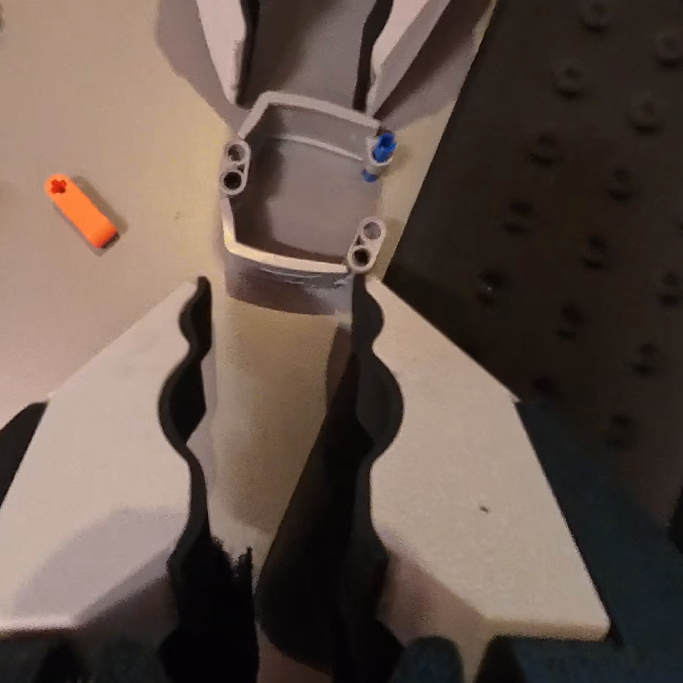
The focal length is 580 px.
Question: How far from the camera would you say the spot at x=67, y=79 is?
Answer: 16.9 centimetres

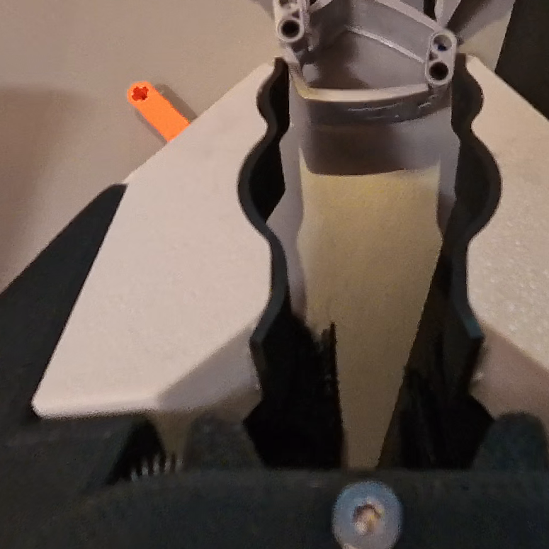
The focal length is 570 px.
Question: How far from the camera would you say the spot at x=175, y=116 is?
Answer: 16.6 centimetres

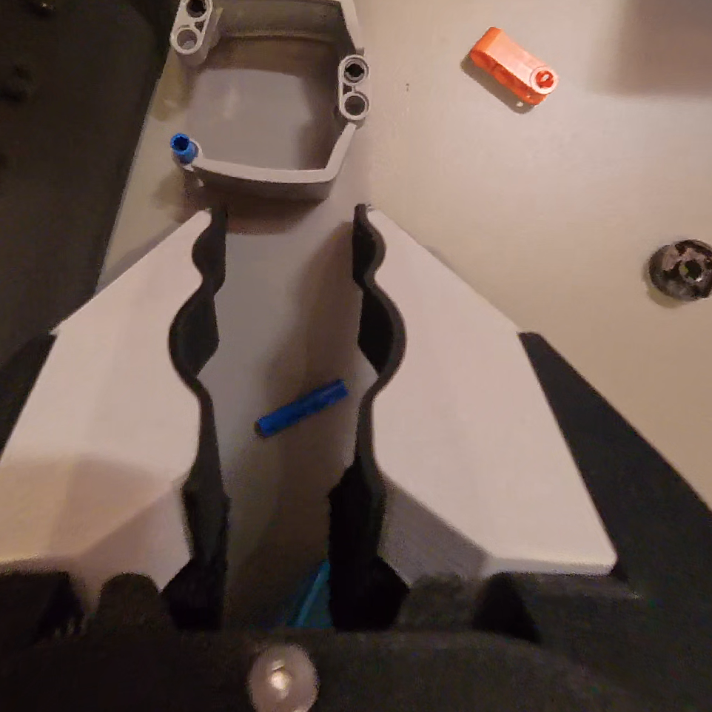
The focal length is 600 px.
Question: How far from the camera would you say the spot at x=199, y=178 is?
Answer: 14.1 centimetres

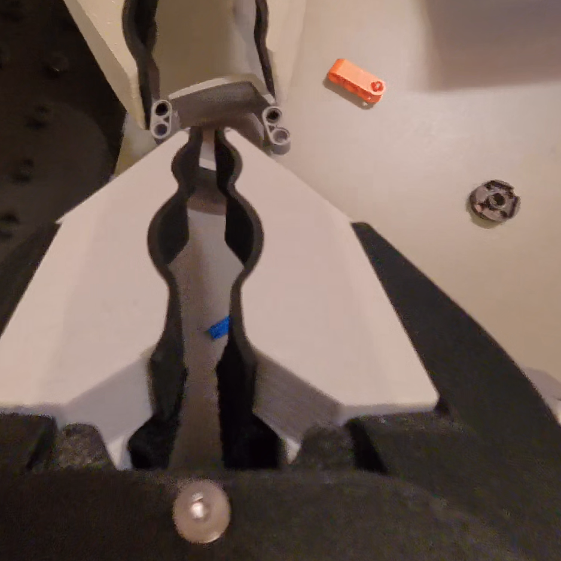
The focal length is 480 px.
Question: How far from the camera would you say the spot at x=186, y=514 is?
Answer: 5.6 centimetres

